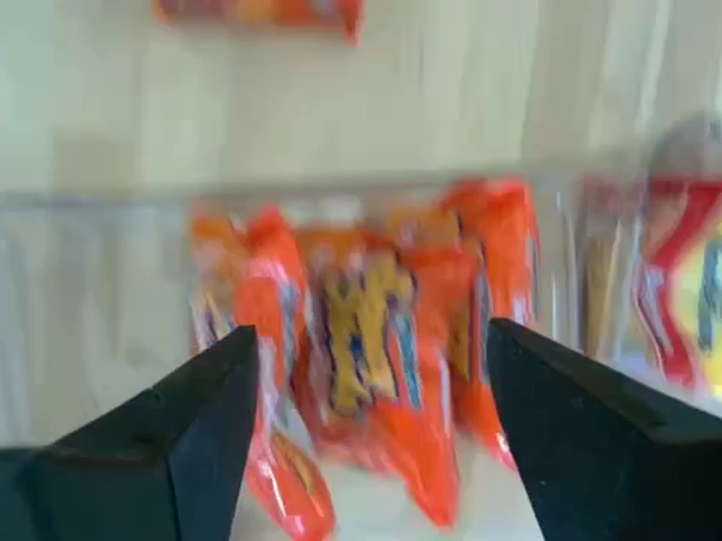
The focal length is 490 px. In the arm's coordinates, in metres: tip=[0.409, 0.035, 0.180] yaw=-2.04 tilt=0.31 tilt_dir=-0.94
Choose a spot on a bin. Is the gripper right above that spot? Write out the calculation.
Bin: at (109, 331)
Spot straight below the gripper: (307, 296)
Offset right in the image ≈ -0.102 m
Offset up in the image ≈ -0.027 m
Image right, in the arm's axes = (cos(yaw), sin(yaw)) = (cos(-2.04), sin(-2.04)) = (-0.452, -0.892)
Image up, in the arm's axes = (-sin(yaw), cos(yaw)) = (0.892, -0.452)
Move = offset right * image right + offset up * image up = -0.102 * (-0.452, -0.892) + (-0.027) * (0.892, -0.452) = (0.022, 0.103) m
Target = tip + move = (0.409, 0.035) + (0.022, 0.103) = (0.431, 0.138) m
Distance to move = sqrt(0.022^2 + 0.103^2) = 0.105 m
Lined up (within 0.02 m)? 0.105 >= 0.02, so no
